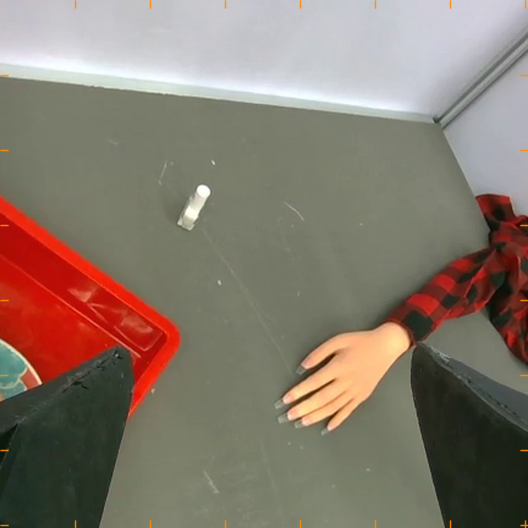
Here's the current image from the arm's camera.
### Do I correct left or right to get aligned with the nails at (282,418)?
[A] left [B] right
[B]

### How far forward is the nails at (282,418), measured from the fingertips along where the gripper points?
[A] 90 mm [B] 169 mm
[B]

